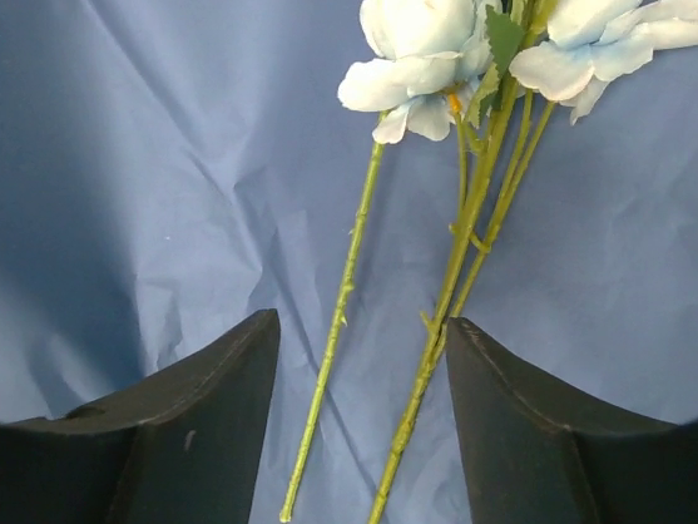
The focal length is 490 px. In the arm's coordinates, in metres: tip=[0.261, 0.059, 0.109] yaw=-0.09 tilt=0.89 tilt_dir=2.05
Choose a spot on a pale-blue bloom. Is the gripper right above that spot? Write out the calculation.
Pale-blue bloom: pixel (424, 31)
Where the gripper would land: (470, 284)
Offset right in the image ≈ -0.003 m
Offset up in the image ≈ 0.095 m
Image right, in the arm's axes = (cos(yaw), sin(yaw)) = (cos(-0.09), sin(-0.09)) = (0.996, -0.090)
Image up, in the arm's axes = (-sin(yaw), cos(yaw)) = (0.090, 0.996)
Move = offset right * image right + offset up * image up = -0.003 * (0.996, -0.090) + 0.095 * (0.090, 0.996) = (0.006, 0.095) m
Goal = tip + move = (0.261, 0.059) + (0.006, 0.095) = (0.267, 0.154) m
Distance to move = sqrt(0.006^2 + 0.095^2) = 0.095 m
Lined up (within 0.02 m)? 0.095 >= 0.02, so no
